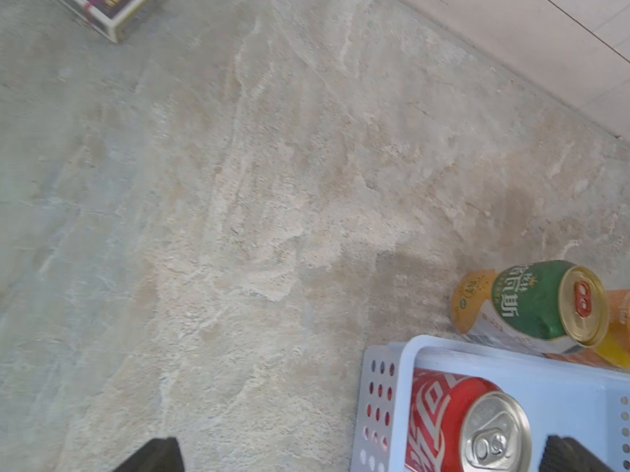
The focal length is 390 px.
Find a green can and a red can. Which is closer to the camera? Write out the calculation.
Green can: at (544, 310), depth ≈ 27.2 cm
Red can: at (470, 428), depth ≈ 21.4 cm
Comparison: 21.4 < 27.2
Closer: red can
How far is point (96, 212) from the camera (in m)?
0.247
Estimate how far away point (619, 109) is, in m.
0.520
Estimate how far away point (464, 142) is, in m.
0.403
